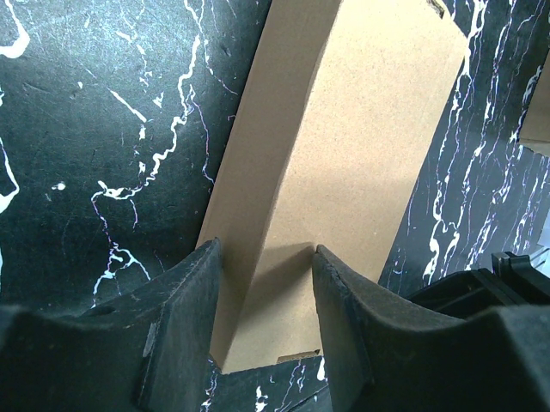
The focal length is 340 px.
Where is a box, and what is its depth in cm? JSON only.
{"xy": [352, 77], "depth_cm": 13.3}
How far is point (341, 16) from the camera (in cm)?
12.1
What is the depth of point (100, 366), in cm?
5.2
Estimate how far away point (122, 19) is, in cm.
12.5
